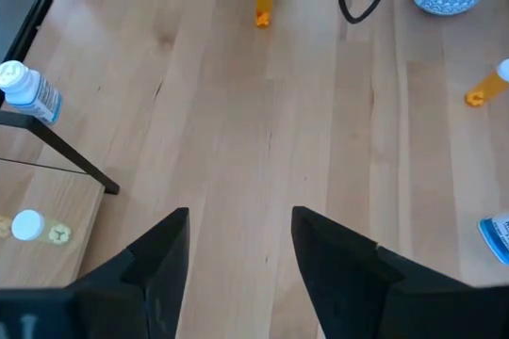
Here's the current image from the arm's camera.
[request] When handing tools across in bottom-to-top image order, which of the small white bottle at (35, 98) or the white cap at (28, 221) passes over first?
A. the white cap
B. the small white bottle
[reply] A
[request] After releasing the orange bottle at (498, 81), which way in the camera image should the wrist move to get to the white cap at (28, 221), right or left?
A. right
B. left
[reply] B
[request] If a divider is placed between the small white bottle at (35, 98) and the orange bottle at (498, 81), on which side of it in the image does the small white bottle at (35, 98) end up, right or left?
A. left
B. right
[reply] A
